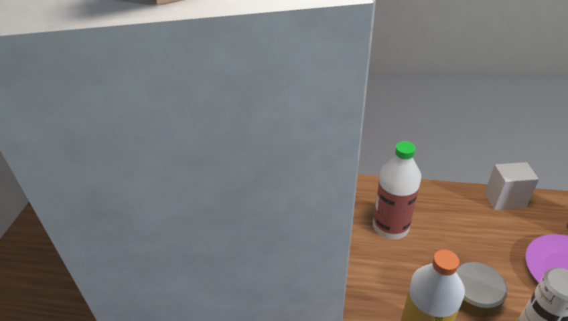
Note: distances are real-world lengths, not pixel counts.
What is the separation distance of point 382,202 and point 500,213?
0.26m

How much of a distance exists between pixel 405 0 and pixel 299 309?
2.45m

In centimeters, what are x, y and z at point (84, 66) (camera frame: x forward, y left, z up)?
(33.7, 14.6, 6.9)

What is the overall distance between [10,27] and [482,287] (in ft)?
2.32

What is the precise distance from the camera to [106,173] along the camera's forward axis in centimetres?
40.5

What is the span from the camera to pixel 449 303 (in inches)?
23.21

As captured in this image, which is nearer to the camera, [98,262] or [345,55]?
[345,55]

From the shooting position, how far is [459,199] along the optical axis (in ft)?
3.00

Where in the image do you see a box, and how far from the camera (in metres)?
(511, 185), 0.850 metres

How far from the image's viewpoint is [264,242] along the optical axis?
0.50 metres

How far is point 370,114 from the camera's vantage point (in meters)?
2.65

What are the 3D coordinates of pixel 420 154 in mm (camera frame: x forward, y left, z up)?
(2373, -703, 33)

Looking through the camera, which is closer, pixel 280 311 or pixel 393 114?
pixel 280 311

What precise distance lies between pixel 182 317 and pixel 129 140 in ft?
0.91

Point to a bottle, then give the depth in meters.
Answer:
[397,193], 0.769 meters

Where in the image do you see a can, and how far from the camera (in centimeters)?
(481, 289), 72.3 centimeters

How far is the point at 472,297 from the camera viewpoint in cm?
71.2

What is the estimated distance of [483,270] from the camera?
749 mm

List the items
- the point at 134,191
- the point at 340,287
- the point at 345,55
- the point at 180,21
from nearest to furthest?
the point at 180,21 → the point at 345,55 → the point at 134,191 → the point at 340,287

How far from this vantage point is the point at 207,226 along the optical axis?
46.8 centimetres
